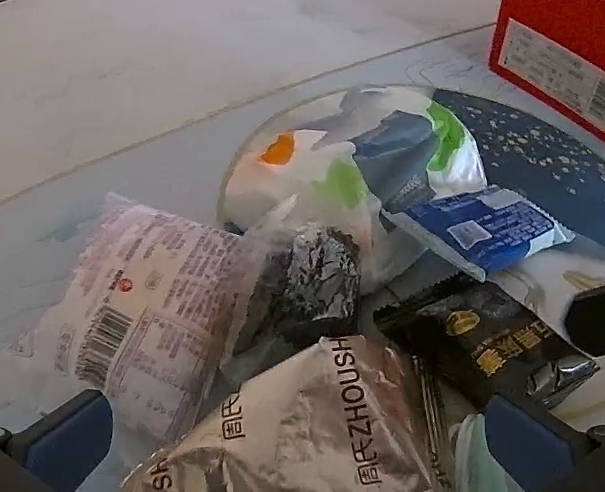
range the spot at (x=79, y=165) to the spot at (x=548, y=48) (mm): 310
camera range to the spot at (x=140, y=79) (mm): 364
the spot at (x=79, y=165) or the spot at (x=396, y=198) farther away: spot at (x=79, y=165)
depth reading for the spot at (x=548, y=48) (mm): 359
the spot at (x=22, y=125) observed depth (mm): 323
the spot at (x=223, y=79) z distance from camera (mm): 369
